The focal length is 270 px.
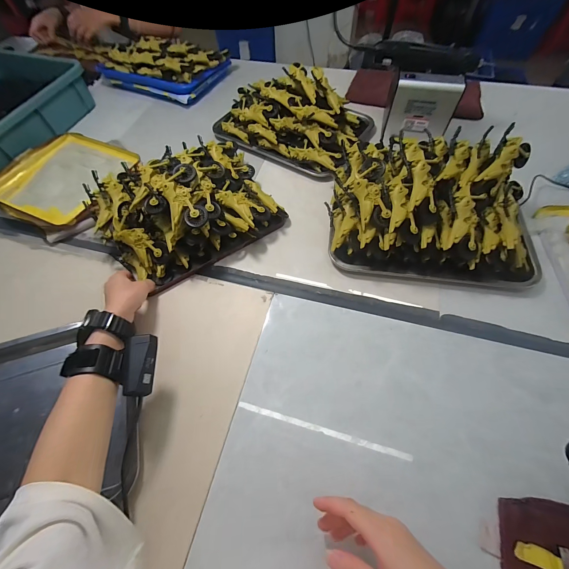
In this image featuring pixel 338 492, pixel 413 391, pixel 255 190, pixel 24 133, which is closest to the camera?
pixel 338 492

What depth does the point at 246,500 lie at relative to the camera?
33.5 centimetres

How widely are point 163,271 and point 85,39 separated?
1.095 m

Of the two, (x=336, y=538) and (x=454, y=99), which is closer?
(x=336, y=538)

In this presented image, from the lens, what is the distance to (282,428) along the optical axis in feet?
1.204

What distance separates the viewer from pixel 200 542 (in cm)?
31.6

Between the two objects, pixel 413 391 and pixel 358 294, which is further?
pixel 358 294

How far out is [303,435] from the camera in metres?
0.364

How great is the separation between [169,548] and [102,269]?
1.444ft

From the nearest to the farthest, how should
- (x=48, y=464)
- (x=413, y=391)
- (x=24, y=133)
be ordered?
(x=48, y=464), (x=413, y=391), (x=24, y=133)

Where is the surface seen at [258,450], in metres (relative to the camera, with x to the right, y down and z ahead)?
(-0.034, 0.219, 0.358)

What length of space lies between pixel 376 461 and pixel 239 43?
2.311 m

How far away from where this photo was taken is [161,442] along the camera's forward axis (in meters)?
0.364

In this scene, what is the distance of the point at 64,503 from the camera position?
0.734 ft

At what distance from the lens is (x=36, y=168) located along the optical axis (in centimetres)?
60.9

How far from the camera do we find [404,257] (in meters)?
0.455

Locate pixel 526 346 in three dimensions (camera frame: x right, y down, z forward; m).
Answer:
(0.370, 0.095, 0.416)

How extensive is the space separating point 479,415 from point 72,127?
3.573 ft

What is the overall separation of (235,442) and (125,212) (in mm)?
394

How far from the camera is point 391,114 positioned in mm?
571

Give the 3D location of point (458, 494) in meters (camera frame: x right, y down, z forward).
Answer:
(0.214, 0.258, 0.333)

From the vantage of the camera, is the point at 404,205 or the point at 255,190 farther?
the point at 255,190

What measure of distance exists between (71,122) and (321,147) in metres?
0.659
